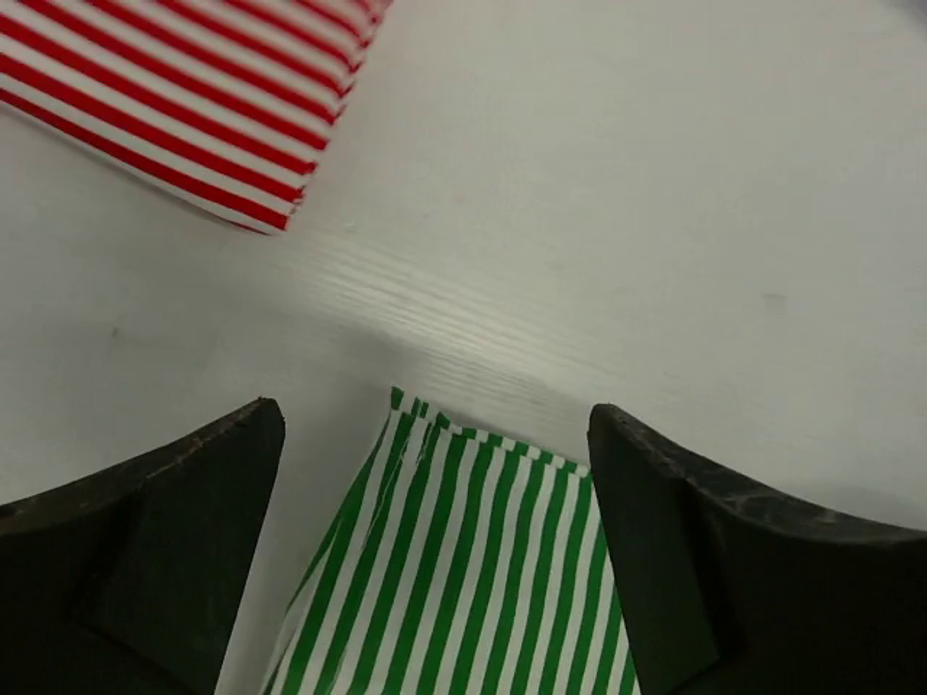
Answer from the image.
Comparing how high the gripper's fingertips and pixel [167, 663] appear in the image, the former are higher.
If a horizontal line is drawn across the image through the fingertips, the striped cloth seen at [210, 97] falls above it.
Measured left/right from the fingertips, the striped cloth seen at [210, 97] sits 8 centimetres to the left.
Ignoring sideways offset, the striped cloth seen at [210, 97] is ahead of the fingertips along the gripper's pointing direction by 11 centimetres.
